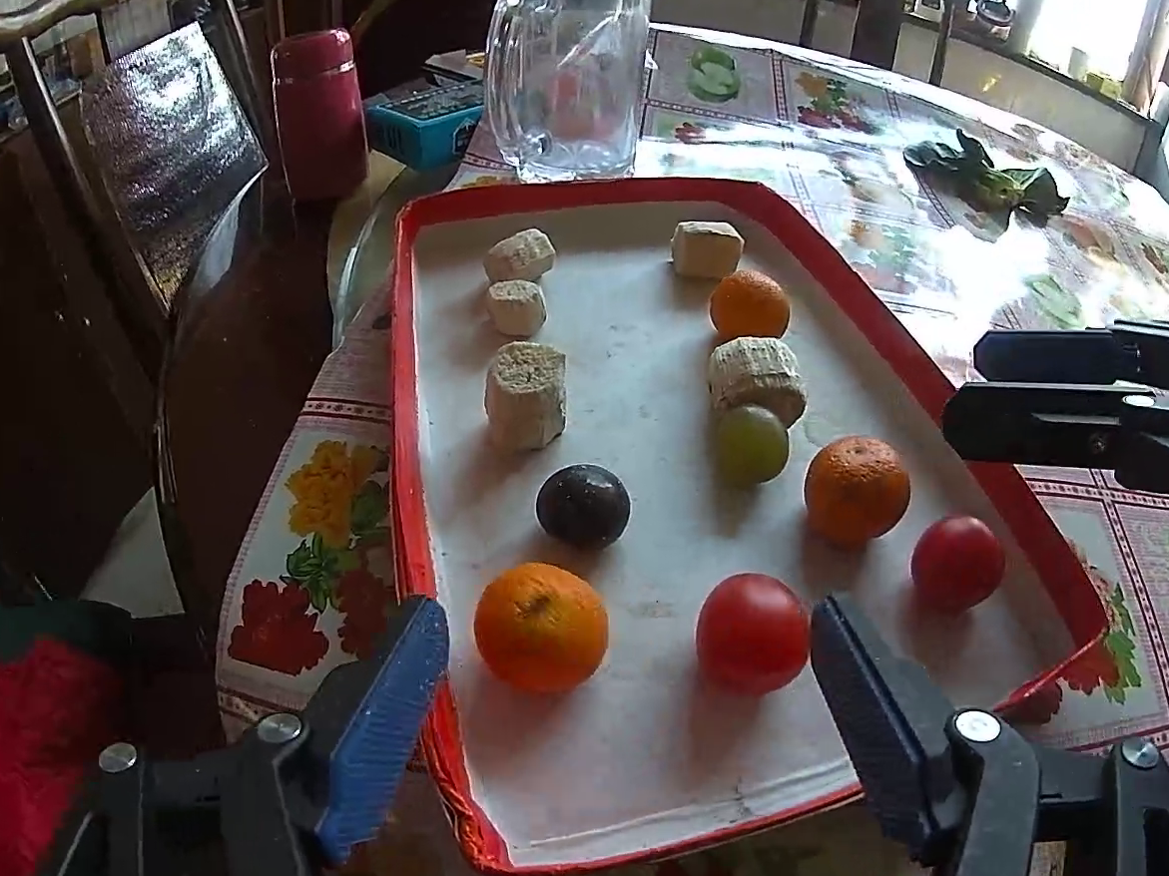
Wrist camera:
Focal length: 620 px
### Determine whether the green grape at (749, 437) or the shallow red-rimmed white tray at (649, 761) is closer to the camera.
the shallow red-rimmed white tray

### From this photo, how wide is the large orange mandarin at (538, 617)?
3.5 centimetres

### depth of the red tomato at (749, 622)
14.9 centimetres

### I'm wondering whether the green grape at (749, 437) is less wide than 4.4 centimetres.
yes

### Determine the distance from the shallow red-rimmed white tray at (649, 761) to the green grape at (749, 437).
11.0 centimetres

